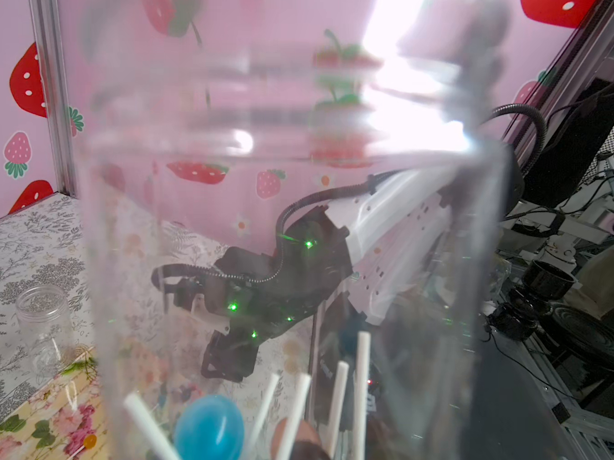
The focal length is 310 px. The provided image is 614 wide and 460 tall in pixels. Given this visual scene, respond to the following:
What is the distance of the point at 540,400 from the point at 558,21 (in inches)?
25.89

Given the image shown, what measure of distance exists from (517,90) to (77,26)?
88.6cm

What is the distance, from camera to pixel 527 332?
2.543ft

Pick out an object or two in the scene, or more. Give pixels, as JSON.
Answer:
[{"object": "candies", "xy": [207, 432]}]

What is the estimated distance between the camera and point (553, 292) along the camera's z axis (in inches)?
29.59

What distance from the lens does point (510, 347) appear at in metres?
0.752

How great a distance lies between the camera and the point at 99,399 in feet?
1.283

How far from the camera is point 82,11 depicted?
61.7 centimetres

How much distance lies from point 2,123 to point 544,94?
1.052m

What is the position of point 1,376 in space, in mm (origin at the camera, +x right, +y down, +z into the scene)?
(-420, 189, 376)

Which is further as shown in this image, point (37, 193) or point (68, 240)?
point (37, 193)

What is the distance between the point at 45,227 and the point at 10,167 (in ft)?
0.451

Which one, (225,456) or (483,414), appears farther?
(483,414)

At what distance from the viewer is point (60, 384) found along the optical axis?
390mm

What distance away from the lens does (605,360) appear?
45.94 inches

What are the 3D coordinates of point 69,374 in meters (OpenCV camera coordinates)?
(-0.343, 0.196, 0.404)

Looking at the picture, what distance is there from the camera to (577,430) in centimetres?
60.4

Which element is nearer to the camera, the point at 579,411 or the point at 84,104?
the point at 579,411
